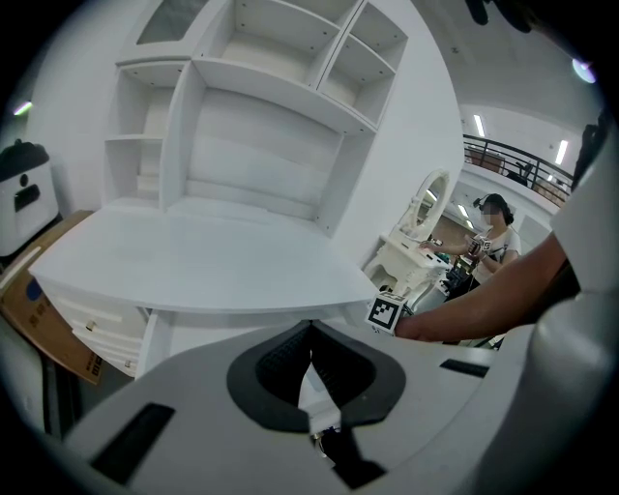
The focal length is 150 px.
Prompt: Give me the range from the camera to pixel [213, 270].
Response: 28.0 centimeters.

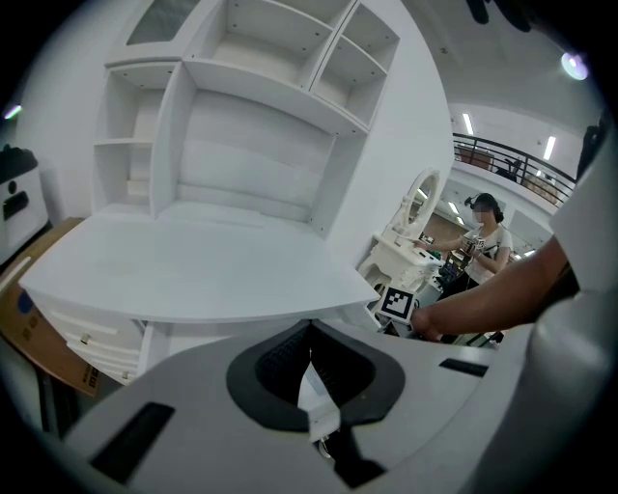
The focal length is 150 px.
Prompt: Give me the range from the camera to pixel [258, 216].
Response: 65.6 centimeters.

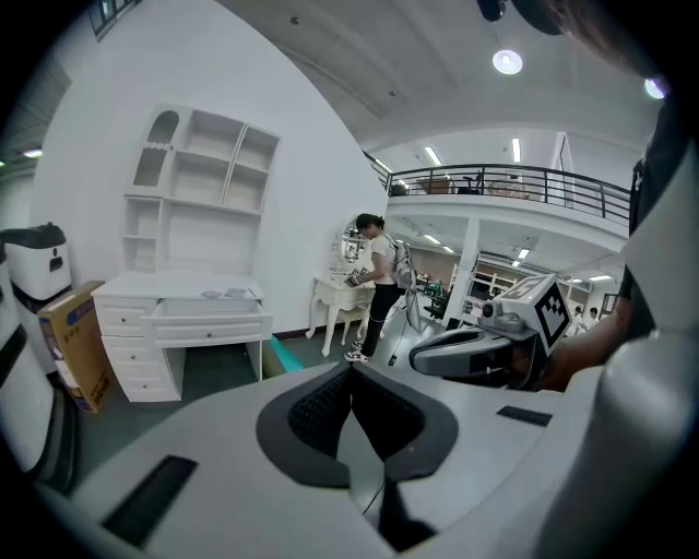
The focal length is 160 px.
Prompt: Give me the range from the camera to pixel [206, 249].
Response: 107.7 centimeters.

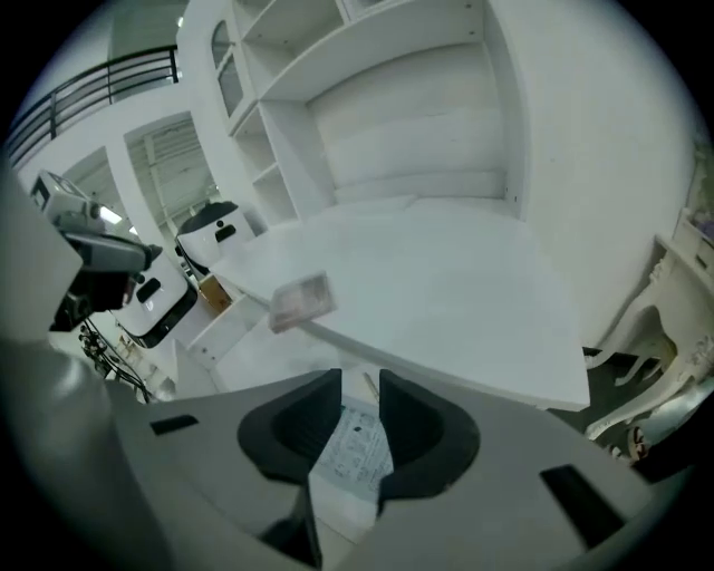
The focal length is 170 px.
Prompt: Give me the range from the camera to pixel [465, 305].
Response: 14.9 centimeters.

